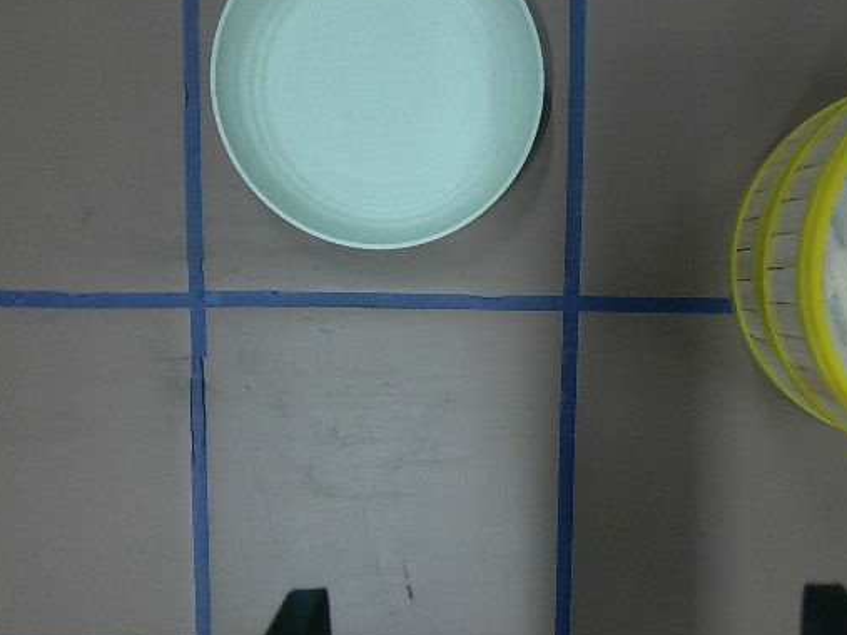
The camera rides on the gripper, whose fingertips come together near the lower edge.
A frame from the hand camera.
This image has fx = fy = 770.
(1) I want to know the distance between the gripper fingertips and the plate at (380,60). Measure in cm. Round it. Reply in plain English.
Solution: The straight-line distance between the gripper tips and the plate is 40 cm.
